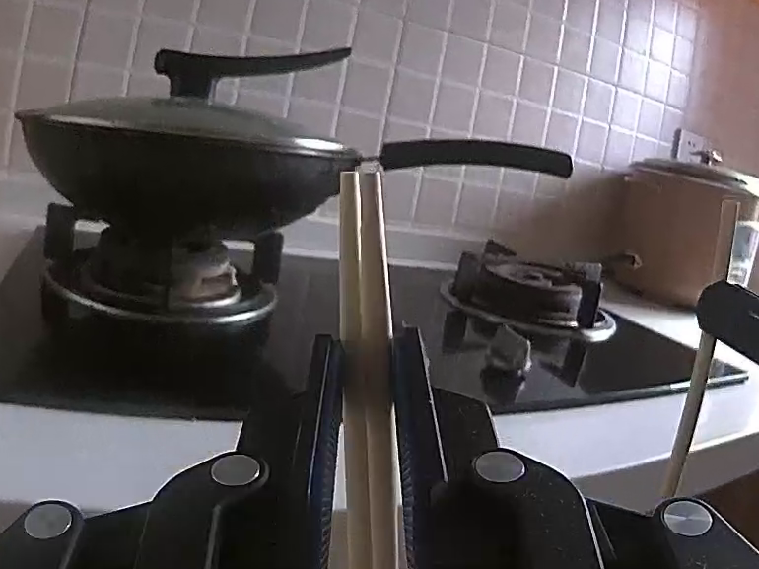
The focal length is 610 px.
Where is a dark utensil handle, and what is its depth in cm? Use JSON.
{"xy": [411, 153], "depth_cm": 52.2}
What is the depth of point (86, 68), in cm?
70.7
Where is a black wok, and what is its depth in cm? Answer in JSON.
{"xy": [186, 167], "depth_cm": 40.3}
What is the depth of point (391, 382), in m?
0.116
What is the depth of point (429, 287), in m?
0.722
